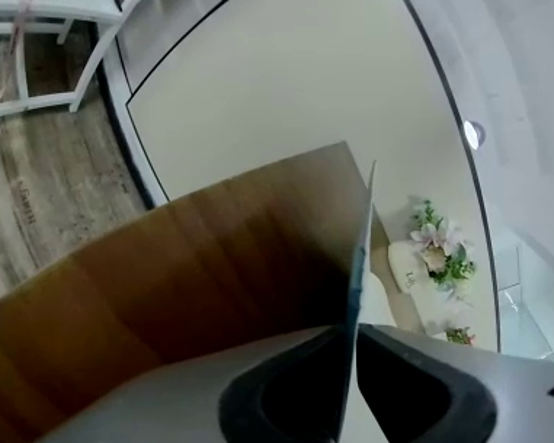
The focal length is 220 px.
How distant is pixel (438, 257) from pixel (243, 129), in cm? Tell me briefly.
Answer:
Measured point to point, pixel (243, 129) and pixel (438, 257) are 55.5 centimetres apart.
How distant is pixel (514, 129) from pixel (207, 176), in cm? Tell me briefly.
Answer:
Measured point to point, pixel (207, 176) and pixel (514, 129) are 468.8 centimetres apart.
How distant is pixel (445, 318) from pixel (317, 71), in cm? Tell me briefly.
Answer:
Measured point to point, pixel (317, 71) and pixel (445, 318) are 79.9 centimetres apart.
Need to know if pixel (404, 233) is further from the camera than pixel (514, 129). Return a boolean.
Answer:
false
